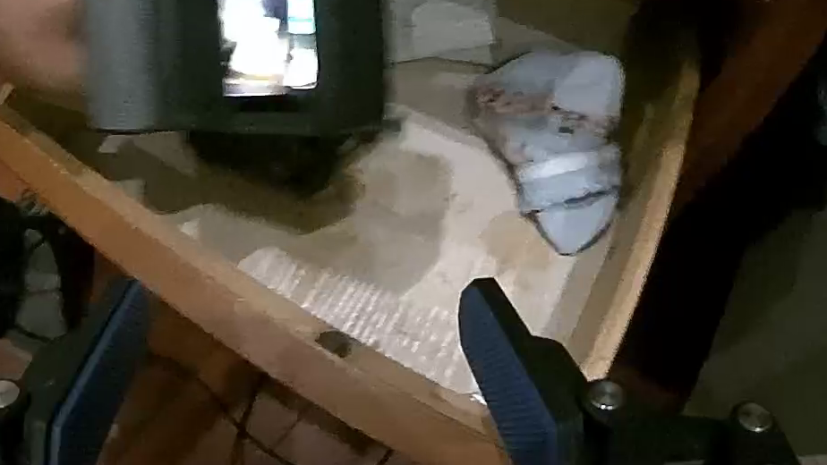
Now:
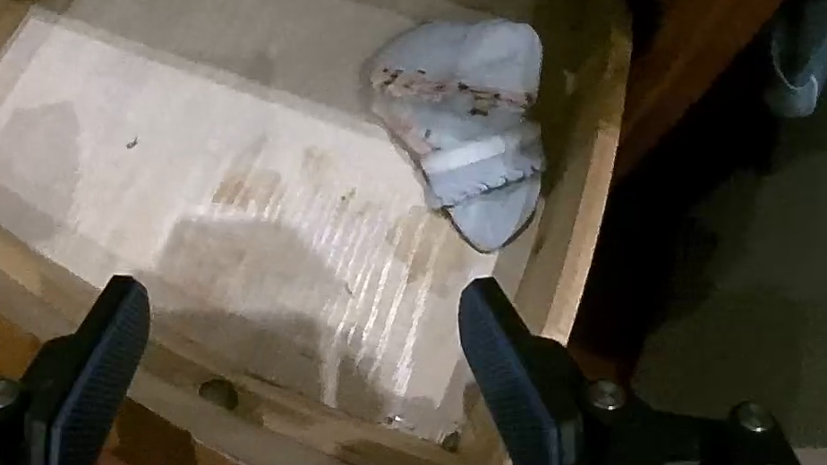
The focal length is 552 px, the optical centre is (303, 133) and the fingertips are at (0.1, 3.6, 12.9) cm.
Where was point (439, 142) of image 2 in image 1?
[532, 154]
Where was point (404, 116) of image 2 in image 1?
[503, 131]
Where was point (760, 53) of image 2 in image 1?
[810, 87]
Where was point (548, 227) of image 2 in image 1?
[619, 236]
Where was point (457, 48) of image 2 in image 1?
[552, 75]
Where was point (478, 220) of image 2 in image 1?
[561, 226]
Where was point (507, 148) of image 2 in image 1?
[590, 164]
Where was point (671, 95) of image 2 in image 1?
[734, 122]
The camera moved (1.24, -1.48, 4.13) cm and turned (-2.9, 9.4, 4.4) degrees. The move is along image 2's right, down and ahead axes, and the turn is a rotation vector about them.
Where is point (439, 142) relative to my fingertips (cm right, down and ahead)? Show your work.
Same point in image 1: (532, 154)
Lens distortion: small
Corrected for the turn = (532, 154) rotated by (2.9, -9.4, -4.4) degrees = (432, 112)
Parallax in y = 112 - 142 = -30 px
Pixels from centre = 112 - 133 = -21 px
Depth = (focal length · move down - pixels from centre · move ahead) / parallax = (552 · (-1.48) - (-21) · 4.13) / (-30) = (-816.96 - (-86.73)) / (-30) = -730.23 / (-30) = 24.3 cm
Right of the camera = (x - centre x) · depth / focal length = (439 - 303) · 24.3 / 552 = 6.0 cm
Down from the camera = (y - centre y) · depth / focal length = (142 - 133) · 24.3 / 552 = 0.4 cm
Offset = (right, down, depth) - fingertips = (6.0, 0.4, 24.3) - (0.1, 3.6, 12.9) = (5.9, -3.2, 11.4) cm
Would the fingertips close on that exact spot? no
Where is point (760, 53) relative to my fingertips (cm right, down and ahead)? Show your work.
Same point in image 1: (810, 87)
Lens distortion: too large to triangulate
Estimated depth ≈ 17.4 cm
Right of the camera ≈ 19.6 cm
Down from the camera ≈ -3.5 cm
Offset = (right, down, depth) - fingertips = (19.6, -3.5, 17.4) - (0.1, 3.6, 12.9) = (19.5, -7.1, 4.5) cm
Would the fingertips close on that exact spot? no
